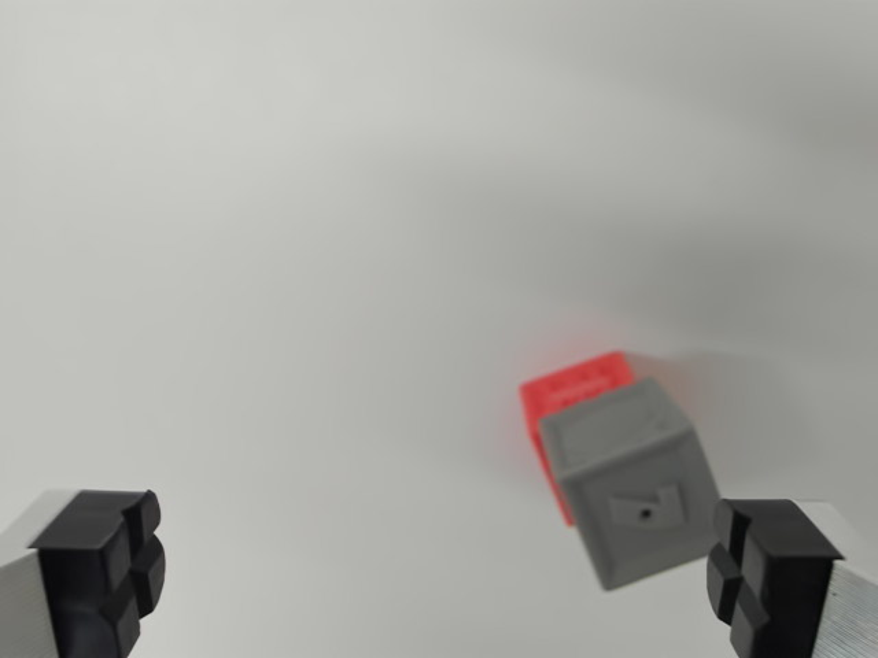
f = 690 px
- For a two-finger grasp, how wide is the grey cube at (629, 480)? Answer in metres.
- Somewhere near 0.053 metres.
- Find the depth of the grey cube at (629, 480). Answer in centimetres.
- 25.9 centimetres, roughly.
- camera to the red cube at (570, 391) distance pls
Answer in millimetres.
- Approximately 335 millimetres.
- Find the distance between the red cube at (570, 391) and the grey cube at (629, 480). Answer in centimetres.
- Looks like 8.1 centimetres.
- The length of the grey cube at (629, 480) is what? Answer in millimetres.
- 74 millimetres, roughly.
